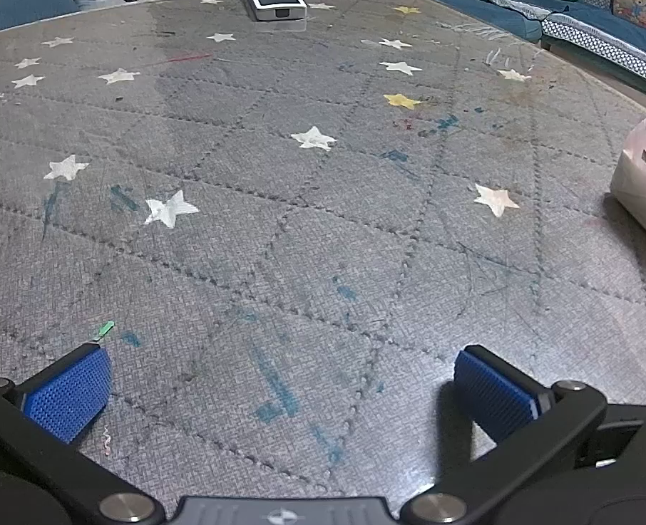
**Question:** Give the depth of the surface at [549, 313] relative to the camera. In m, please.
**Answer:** 0.185 m

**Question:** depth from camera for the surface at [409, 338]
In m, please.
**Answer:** 0.173 m

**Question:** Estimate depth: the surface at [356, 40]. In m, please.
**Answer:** 0.398 m

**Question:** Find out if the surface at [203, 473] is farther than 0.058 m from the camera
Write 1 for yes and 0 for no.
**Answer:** 1

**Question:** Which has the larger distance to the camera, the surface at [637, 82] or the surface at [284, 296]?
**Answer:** The surface at [637, 82]

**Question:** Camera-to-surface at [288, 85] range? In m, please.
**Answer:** 0.322 m

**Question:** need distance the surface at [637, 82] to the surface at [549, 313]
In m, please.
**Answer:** 1.698 m

